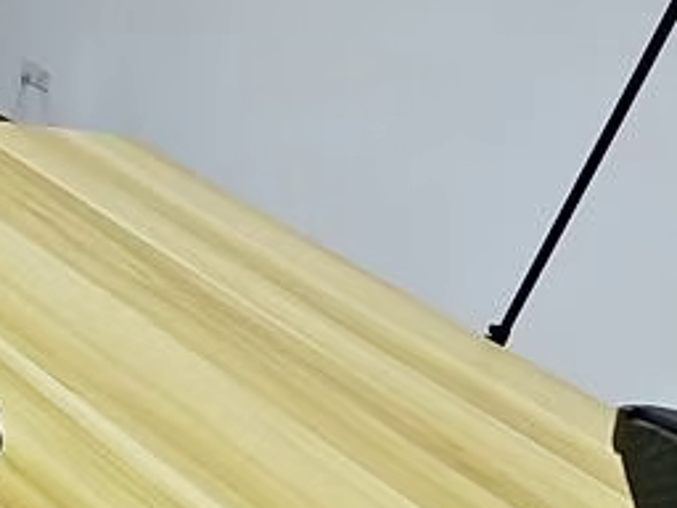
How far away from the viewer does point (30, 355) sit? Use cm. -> 48.8 cm.
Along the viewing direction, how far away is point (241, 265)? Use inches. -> 31.0 in.
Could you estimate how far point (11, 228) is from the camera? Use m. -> 0.666 m.
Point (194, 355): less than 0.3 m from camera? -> No.
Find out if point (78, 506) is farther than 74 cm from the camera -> No.
